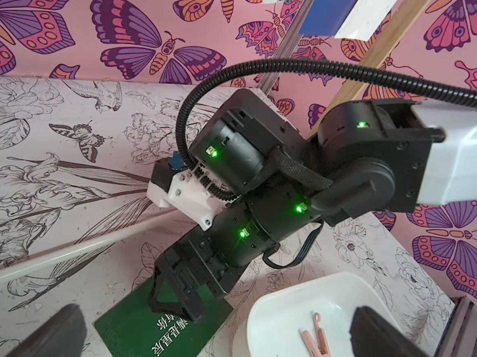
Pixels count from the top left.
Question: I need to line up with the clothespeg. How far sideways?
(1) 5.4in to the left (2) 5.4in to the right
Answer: 2

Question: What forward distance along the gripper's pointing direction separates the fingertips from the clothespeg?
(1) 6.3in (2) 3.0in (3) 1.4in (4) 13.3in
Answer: 1

